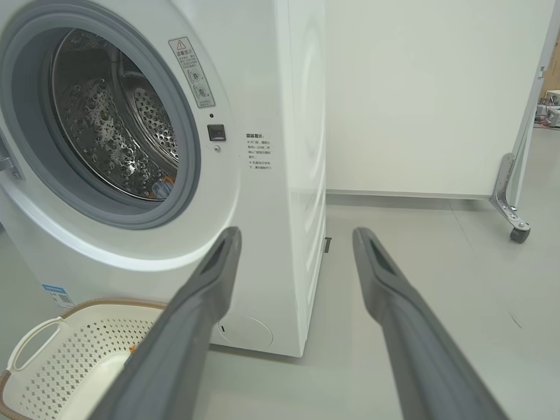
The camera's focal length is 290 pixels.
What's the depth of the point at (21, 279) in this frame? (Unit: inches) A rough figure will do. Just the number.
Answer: 34
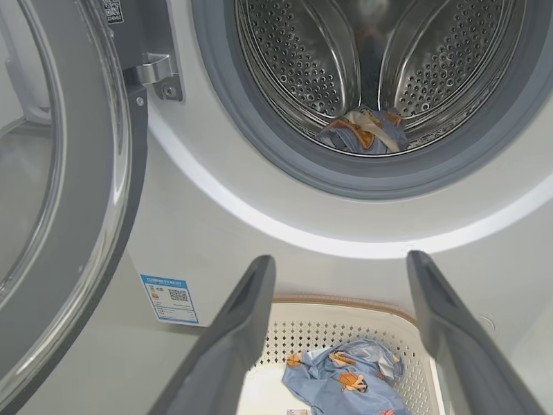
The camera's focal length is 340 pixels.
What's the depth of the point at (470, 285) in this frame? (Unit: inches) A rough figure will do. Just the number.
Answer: 16
